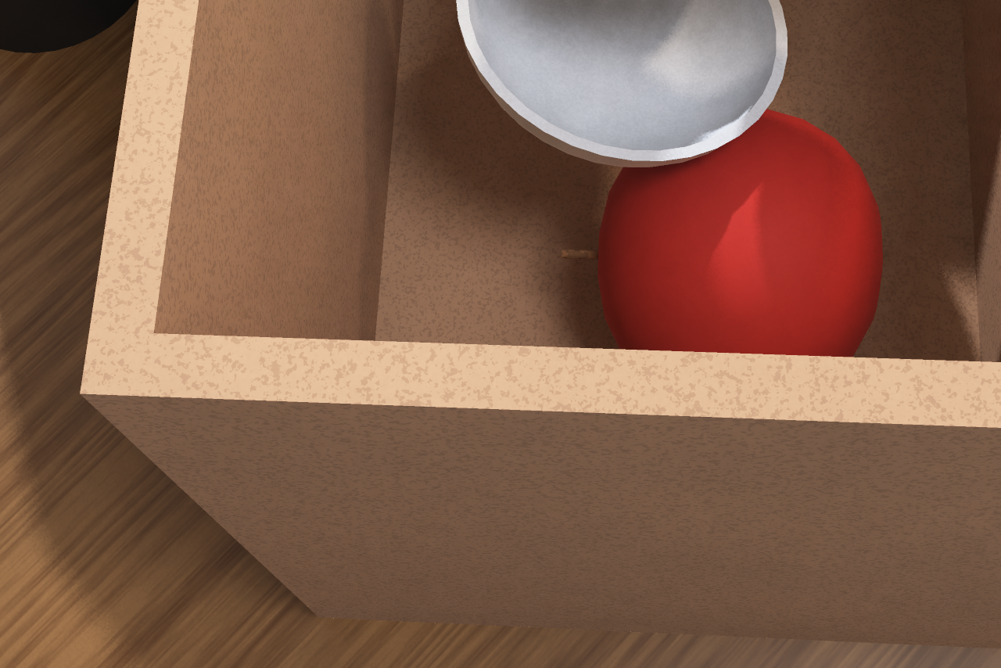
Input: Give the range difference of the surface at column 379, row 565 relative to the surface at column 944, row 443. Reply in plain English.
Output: Depth-wise, the surface at column 379, row 565 exceeds the surface at column 944, row 443 by 4.8 inches.
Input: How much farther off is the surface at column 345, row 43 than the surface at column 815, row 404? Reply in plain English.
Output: The surface at column 345, row 43 sits deeper in the scene than the surface at column 815, row 404, by 6.6 inches.
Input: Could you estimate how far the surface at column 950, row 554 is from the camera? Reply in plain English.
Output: Along the camera's viewing axis, the surface at column 950, row 554 is 11.9 inches out.
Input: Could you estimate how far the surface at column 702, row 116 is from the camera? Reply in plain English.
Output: The surface at column 702, row 116 appears at a camera distance of 15.5 inches.
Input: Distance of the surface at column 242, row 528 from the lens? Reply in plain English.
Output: The surface at column 242, row 528 lies at roughly 12.4 inches from the camera.
